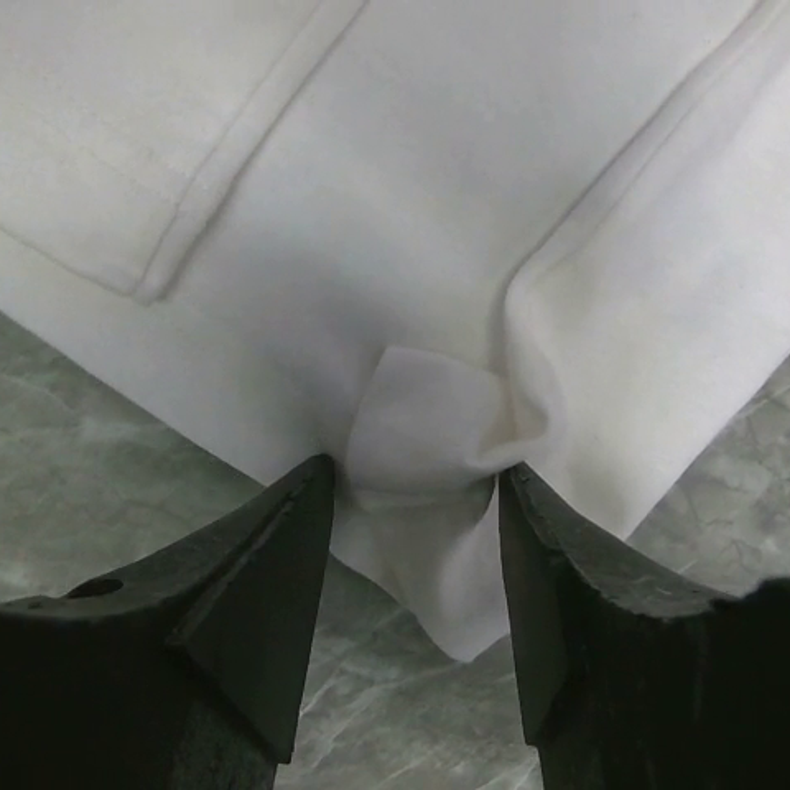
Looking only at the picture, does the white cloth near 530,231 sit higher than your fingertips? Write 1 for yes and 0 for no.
1.
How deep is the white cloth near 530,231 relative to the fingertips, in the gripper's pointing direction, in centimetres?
That'd be 4.0 cm.
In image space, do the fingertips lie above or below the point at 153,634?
In the frame, the fingertips are above the point at 153,634.
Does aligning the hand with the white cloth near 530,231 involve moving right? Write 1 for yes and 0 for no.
1
